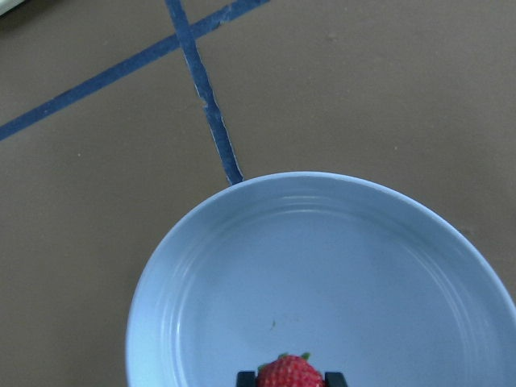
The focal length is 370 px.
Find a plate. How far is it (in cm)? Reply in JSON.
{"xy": [328, 265], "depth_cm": 20.3}
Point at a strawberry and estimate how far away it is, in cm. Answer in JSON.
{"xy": [291, 371], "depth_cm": 14.4}
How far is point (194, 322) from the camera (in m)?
0.222
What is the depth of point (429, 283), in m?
0.188
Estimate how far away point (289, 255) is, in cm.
20.9
